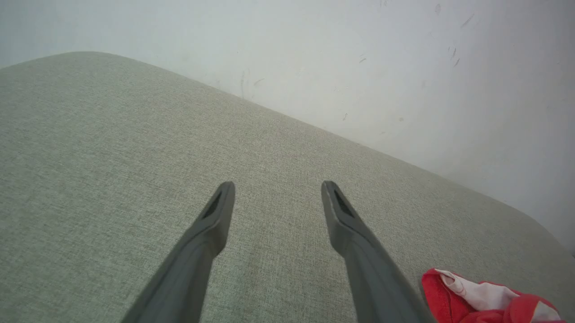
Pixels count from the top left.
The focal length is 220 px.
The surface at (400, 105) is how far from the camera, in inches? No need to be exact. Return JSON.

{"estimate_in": 21}

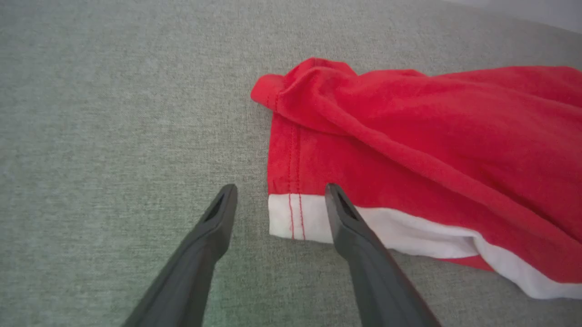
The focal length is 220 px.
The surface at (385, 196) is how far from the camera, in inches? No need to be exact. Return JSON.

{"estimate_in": 5}

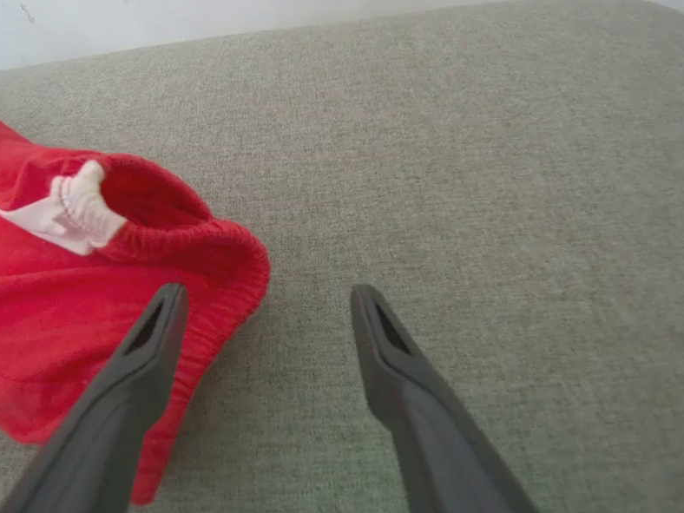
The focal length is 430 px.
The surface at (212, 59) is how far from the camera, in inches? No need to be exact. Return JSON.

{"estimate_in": 11}

